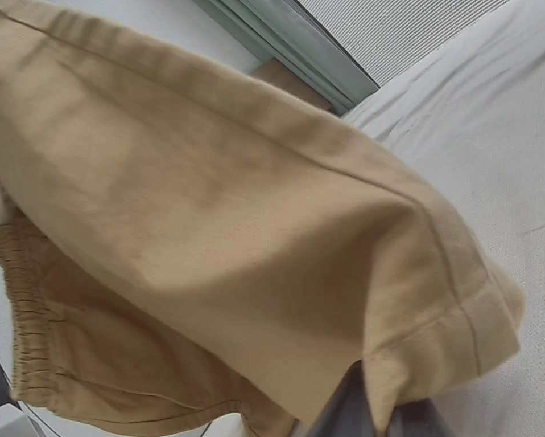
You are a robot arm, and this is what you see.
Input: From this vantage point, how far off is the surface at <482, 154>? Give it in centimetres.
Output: 23.7
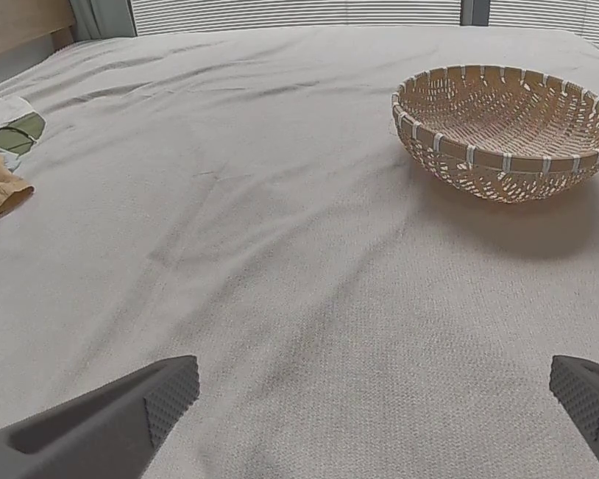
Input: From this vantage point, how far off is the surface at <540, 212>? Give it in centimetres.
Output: 34.5
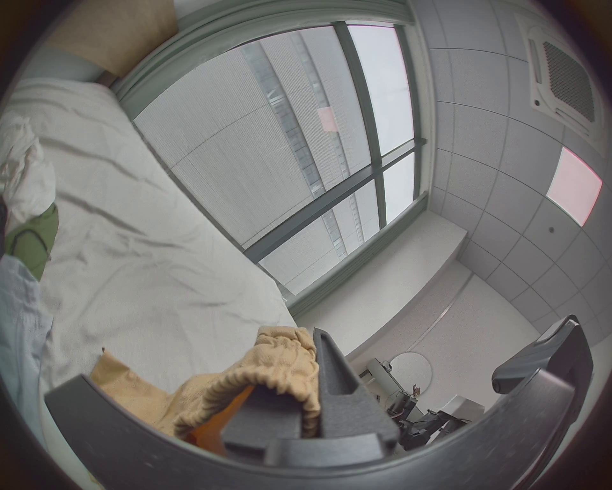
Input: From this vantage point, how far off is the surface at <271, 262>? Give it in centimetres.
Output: 161.6
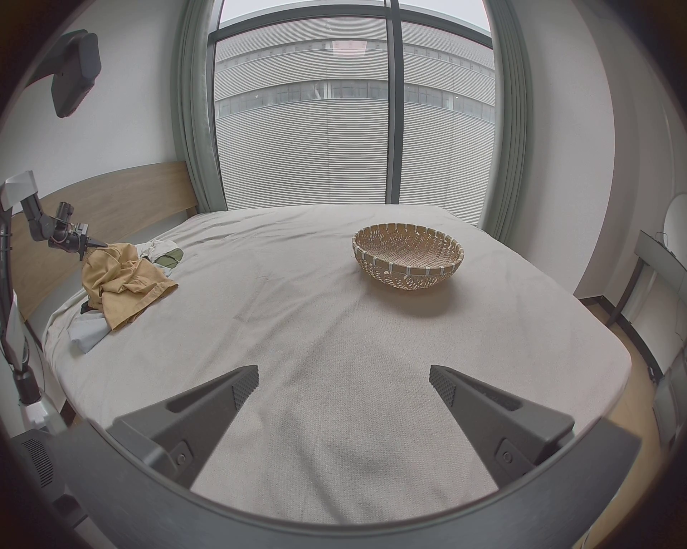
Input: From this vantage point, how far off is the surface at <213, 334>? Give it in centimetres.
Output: 29.8
